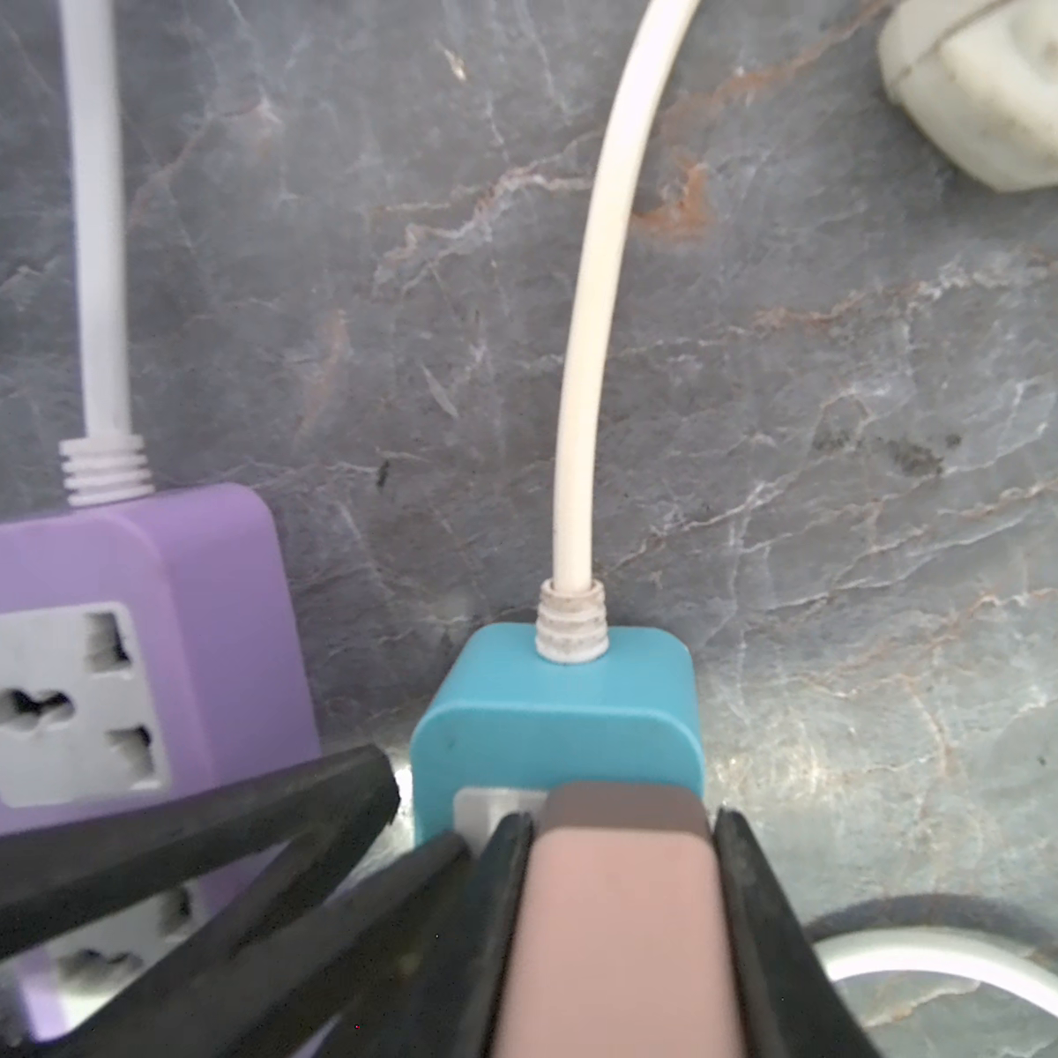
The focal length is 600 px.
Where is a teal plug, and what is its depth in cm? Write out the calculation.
Pixel: (532, 725)
Opposite edges: (411, 740), (697, 694)
Apparent size = √((697 - 411)² + (740 - 694)²) = 290 px
Real size ≈ 4.9 cm
Depth = focal length · real size / apparent size = 600 · 4.9 / 290 = 10.1 cm
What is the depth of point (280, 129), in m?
0.116
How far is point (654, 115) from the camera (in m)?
0.112
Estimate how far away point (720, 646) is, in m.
0.128
